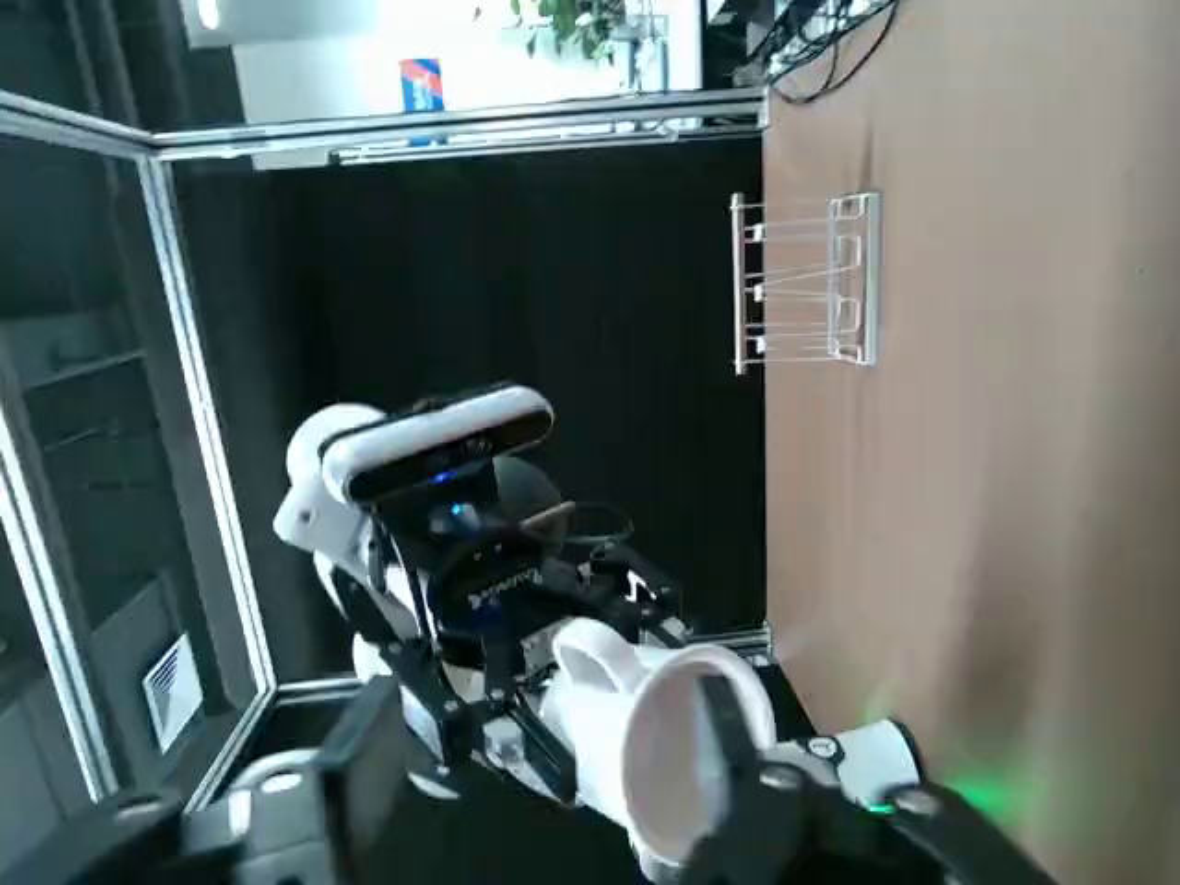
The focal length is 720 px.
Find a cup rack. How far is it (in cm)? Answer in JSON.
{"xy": [804, 266], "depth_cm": 121.1}
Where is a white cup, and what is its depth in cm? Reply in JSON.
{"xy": [624, 705], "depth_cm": 21.5}
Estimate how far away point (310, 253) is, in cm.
141.2
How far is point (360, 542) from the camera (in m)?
0.351
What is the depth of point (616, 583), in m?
0.335
